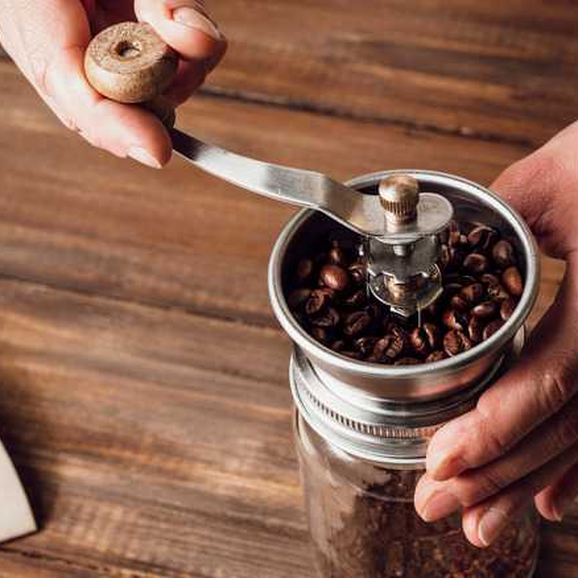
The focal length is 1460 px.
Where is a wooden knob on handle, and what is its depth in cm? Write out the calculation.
Location: (132, 67)
Endpoints: (96, 34), (173, 110)
Apparent size = sqrt((173 - 96)^2 + (110 - 34)^2) = 108 px
Actual size: about 3.2 cm
Distance from the camera = focal length * actual size / apparent size = 1460 * 3.2 / 108 = 43.3 cm
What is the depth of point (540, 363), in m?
0.461
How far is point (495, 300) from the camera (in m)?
0.459
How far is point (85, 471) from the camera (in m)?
0.627
